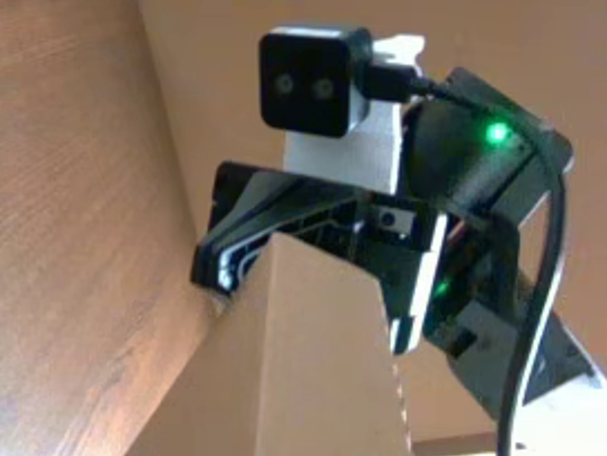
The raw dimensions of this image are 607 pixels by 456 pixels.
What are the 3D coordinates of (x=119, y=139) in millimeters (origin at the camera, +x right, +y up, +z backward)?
(-185, 89, -710)

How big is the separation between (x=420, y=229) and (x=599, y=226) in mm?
754

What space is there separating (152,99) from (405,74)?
0.614 meters

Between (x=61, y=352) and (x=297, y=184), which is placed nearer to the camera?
(x=297, y=184)

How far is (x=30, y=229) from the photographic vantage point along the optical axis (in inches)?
18.69

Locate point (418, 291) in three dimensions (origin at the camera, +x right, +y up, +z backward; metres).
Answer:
(0.045, -0.027, -0.313)

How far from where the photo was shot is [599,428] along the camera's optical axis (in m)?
0.417

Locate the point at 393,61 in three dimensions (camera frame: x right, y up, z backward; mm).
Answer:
(35, 68, -311)

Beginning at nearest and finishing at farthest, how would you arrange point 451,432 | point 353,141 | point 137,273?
1. point 353,141
2. point 137,273
3. point 451,432

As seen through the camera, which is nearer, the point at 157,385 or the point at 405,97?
the point at 405,97

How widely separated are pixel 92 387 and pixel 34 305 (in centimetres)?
10.4

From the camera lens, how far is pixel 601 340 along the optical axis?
105.3cm

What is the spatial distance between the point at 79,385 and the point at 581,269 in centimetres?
72.5

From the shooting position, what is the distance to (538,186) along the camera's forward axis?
1.255 ft

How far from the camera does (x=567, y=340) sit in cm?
40.0

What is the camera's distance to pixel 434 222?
12.10 inches

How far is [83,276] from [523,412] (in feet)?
1.071

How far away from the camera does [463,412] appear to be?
1.081m

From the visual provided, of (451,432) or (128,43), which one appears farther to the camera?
(451,432)

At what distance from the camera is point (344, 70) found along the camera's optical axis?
301 millimetres

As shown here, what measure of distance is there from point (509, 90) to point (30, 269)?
0.664 metres

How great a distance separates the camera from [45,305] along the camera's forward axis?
18.81 inches

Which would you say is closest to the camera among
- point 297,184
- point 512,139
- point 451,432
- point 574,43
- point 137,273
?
point 297,184
